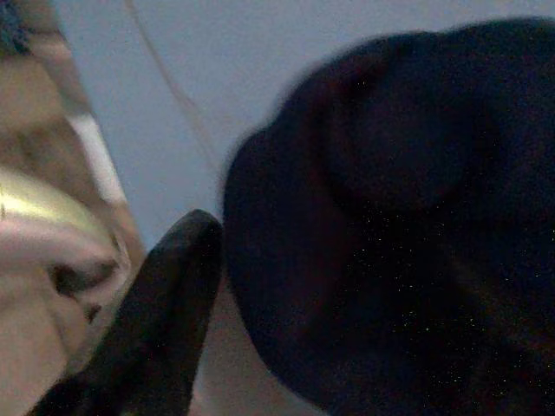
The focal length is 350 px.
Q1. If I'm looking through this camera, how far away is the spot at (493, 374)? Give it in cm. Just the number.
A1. 5.9

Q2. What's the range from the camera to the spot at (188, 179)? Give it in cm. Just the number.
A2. 11.7

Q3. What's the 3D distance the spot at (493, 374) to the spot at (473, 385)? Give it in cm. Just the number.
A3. 0.4

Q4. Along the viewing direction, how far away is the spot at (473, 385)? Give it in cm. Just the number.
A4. 6.1

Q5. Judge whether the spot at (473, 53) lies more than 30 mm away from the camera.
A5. yes

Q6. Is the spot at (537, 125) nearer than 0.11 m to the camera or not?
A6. yes

